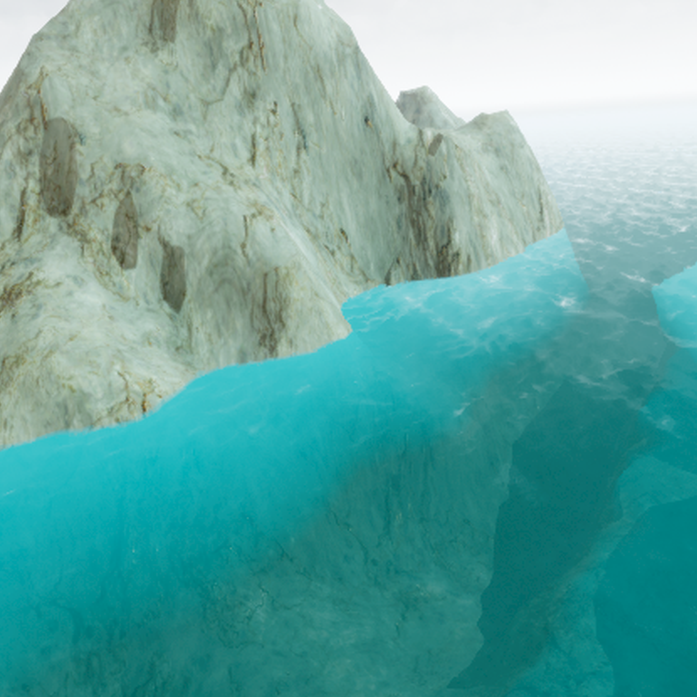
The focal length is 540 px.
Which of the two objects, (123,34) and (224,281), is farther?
(123,34)

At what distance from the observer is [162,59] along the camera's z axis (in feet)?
67.5

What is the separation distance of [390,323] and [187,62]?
12.5 meters

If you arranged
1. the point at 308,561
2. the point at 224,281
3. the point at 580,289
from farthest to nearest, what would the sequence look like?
the point at 580,289 > the point at 224,281 > the point at 308,561

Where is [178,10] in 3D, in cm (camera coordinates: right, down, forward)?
(-617, -1262, 2079)

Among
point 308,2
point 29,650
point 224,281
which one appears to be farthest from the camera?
point 308,2

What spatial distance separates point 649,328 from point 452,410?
37042 millimetres

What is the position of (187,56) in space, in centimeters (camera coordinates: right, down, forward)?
(-582, -1088, 2069)

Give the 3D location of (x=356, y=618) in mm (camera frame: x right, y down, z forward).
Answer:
(354, 7966, 16227)

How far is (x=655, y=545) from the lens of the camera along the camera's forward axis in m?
13.3

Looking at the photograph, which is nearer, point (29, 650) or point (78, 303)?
point (29, 650)

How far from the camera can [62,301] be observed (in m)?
16.9

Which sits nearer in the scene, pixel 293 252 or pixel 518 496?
pixel 293 252

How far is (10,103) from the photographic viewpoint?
63.3 ft

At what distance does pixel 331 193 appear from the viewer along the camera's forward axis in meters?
22.6

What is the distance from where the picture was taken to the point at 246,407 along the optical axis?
674 inches

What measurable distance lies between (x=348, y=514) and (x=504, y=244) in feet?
48.7

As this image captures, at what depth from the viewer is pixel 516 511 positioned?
21.5 meters

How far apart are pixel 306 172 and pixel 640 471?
1660 centimetres

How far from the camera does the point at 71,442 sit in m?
15.2

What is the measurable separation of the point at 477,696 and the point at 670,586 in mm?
5273

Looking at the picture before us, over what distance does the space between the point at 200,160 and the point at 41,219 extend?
5299 mm

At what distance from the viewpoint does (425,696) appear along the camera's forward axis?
543 inches
